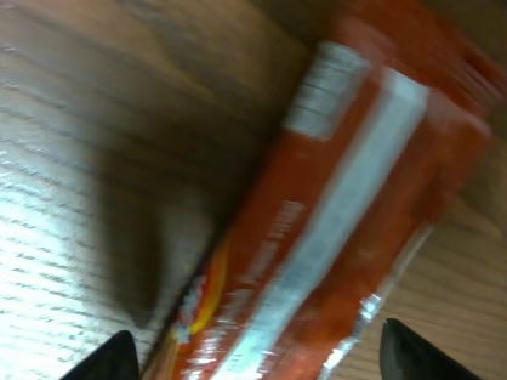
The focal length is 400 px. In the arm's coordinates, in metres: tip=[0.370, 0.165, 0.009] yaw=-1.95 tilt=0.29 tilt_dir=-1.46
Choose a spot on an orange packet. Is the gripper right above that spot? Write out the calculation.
Orange packet: at (375, 157)
Going straight down, the gripper lands at: (238, 336)
Error right in the image ≈ 0.036 m
Error up in the image ≈ 0.047 m
Image right, in the arm's axes = (cos(yaw), sin(yaw)) = (cos(-1.95), sin(-1.95)) = (-0.370, -0.929)
Image up, in the arm's axes = (-sin(yaw), cos(yaw)) = (0.929, -0.370)
Move = error right × image right + error up × image up = 0.036 × (-0.370, -0.929) + 0.047 × (0.929, -0.370) = (0.030, -0.051) m
New position = tip + move = (0.370, 0.165) + (0.030, -0.051) = (0.400, 0.114) m
Length of the move = √(0.030² + (-0.051)²) = 0.059 m
Lined up (within 0.02 m)? 0.059 ≥ 0.02, so no
